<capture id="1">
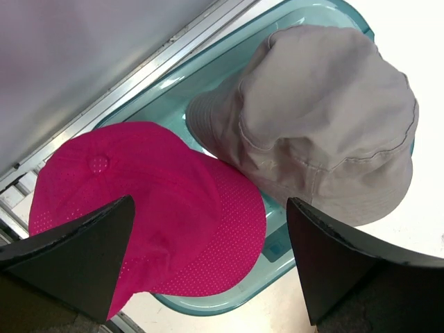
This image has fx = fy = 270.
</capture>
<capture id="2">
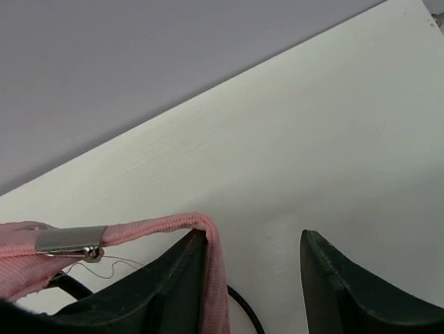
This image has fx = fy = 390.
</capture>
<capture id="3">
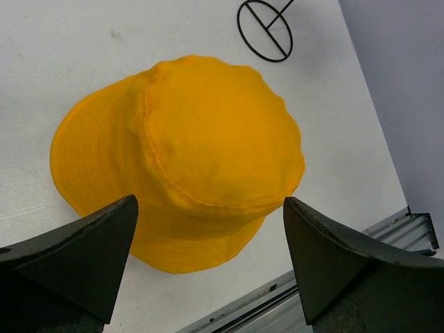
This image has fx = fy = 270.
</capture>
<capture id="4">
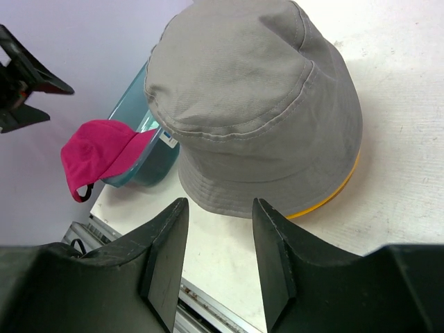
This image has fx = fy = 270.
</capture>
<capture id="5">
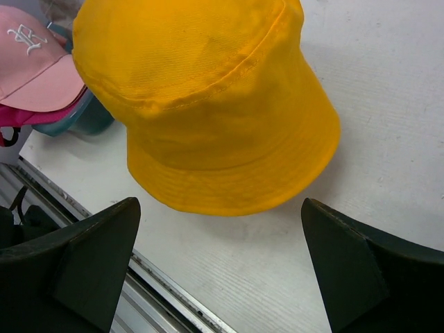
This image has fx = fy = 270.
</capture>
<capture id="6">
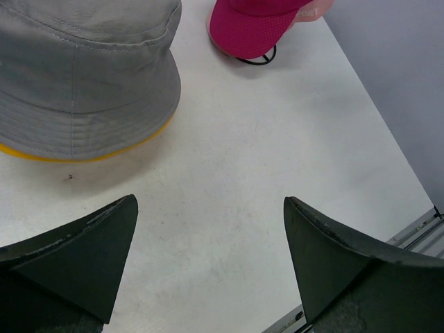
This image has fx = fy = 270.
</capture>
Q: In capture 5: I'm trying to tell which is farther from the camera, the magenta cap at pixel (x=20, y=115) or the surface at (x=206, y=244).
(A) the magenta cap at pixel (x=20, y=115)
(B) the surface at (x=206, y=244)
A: (A) the magenta cap at pixel (x=20, y=115)
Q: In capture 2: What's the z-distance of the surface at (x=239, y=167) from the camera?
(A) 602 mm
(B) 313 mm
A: (B) 313 mm
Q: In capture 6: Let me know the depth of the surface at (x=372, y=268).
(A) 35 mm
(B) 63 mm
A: (B) 63 mm
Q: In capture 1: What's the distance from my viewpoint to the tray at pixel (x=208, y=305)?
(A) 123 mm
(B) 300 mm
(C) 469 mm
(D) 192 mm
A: (B) 300 mm
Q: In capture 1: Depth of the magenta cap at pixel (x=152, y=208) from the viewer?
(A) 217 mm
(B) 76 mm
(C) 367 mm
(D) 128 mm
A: (A) 217 mm
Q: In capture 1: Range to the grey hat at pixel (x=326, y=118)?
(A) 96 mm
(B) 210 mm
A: (B) 210 mm
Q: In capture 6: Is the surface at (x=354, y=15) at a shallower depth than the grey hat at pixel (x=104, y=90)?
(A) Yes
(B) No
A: (B) No
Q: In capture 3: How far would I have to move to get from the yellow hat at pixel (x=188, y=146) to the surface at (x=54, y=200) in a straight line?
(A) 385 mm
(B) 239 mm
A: (B) 239 mm
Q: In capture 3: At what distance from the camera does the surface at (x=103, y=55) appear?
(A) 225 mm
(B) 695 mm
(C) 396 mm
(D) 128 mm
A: (C) 396 mm
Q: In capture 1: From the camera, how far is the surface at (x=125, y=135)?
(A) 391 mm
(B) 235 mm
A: (B) 235 mm
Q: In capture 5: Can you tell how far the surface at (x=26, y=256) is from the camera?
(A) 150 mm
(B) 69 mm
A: (B) 69 mm
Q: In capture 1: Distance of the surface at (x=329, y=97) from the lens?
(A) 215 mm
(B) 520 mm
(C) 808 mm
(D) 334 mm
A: (A) 215 mm
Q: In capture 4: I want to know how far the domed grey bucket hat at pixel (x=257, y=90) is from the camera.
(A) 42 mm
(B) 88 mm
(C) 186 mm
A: (C) 186 mm
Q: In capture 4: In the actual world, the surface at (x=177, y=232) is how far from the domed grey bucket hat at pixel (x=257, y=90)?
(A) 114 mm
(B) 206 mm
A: (A) 114 mm
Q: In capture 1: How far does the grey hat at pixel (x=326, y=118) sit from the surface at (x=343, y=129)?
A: 16 mm.
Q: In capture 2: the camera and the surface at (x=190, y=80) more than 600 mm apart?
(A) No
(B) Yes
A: (A) No
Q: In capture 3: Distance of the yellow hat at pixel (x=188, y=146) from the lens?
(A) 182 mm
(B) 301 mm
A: (A) 182 mm
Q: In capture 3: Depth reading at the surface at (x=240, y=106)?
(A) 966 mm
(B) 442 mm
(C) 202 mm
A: (C) 202 mm
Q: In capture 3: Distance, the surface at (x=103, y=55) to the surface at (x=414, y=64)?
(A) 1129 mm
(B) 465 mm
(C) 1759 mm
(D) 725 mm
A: (D) 725 mm
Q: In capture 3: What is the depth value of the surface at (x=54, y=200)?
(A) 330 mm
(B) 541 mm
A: (A) 330 mm
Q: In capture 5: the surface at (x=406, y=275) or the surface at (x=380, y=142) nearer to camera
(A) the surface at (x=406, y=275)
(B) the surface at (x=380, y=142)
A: (A) the surface at (x=406, y=275)
